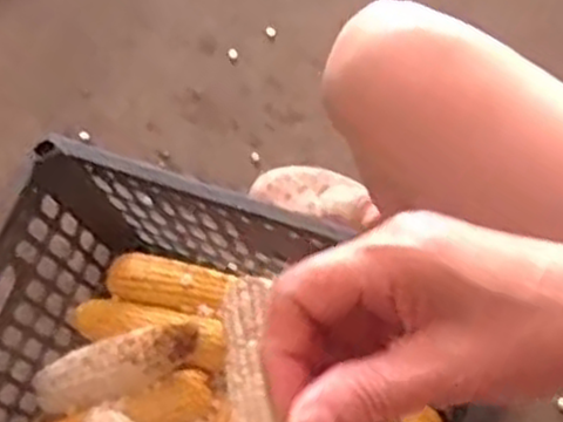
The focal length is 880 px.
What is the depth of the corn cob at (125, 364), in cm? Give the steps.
Edges: (35, 395), (197, 341)
Actual size ≈ 16.2 cm
Size in pixels = √((197 − 35)² + (395 − 341)²) = 171 px
Depth = focal length × actual size / size in pixels = 880 × 16.2 / 171 = 83.4 cm
